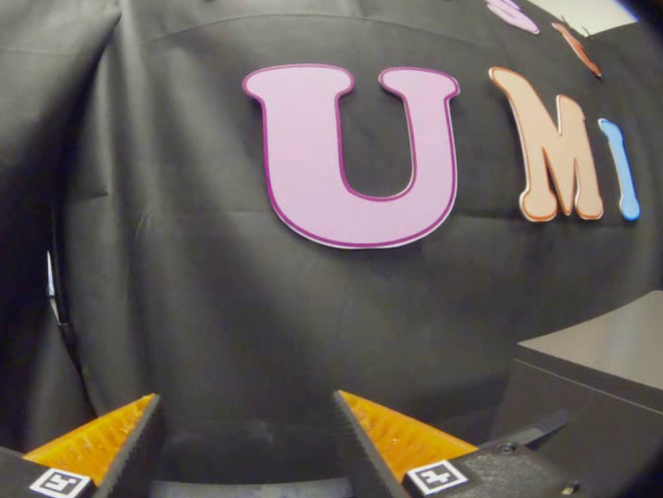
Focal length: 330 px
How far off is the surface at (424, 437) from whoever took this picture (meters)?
Around 0.101 m.
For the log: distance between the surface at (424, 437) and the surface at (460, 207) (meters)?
Around 0.399 m.
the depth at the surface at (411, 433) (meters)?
Around 0.105 m.
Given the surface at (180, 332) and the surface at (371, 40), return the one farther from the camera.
The surface at (371, 40).
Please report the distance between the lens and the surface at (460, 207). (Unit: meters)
Around 0.444 m.
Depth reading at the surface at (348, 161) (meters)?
Around 0.425 m.
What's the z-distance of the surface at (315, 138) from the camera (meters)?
Around 0.418 m.
